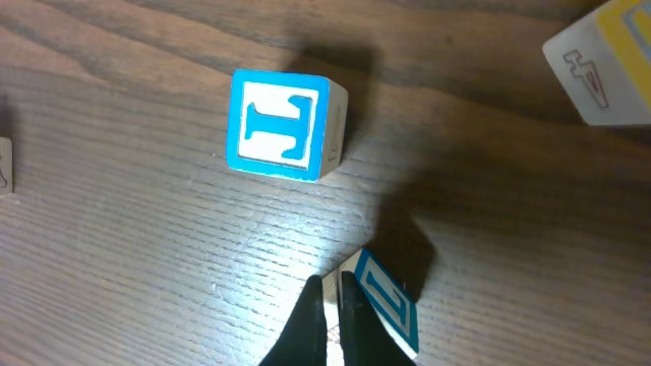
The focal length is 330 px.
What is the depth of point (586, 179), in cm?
10.5
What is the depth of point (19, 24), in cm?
15.2
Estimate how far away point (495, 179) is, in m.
0.112
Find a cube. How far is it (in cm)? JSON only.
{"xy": [288, 106], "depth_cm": 9.4}
